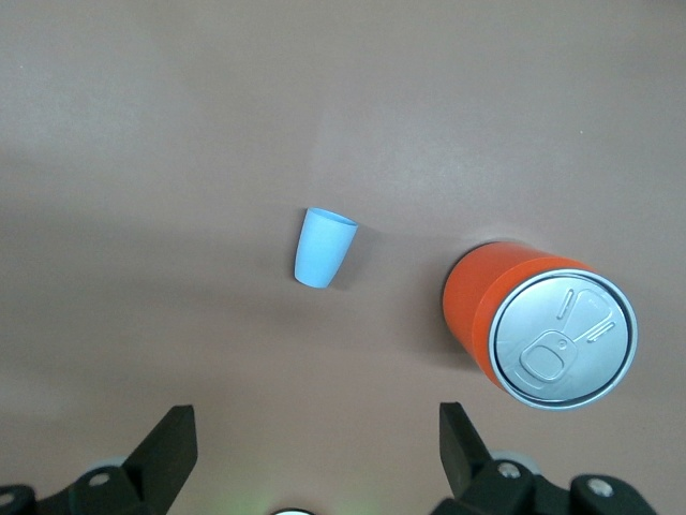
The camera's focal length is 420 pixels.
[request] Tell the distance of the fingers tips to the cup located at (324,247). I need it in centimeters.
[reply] 42.8 cm
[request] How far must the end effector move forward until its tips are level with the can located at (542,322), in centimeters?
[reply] 28.9 cm
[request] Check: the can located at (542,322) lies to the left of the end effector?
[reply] no
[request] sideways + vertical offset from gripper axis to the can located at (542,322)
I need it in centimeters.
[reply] right: 23.2 cm, down: 4.4 cm
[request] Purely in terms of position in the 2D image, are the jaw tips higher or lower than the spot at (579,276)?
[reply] lower
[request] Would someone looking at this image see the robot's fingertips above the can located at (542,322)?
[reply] no
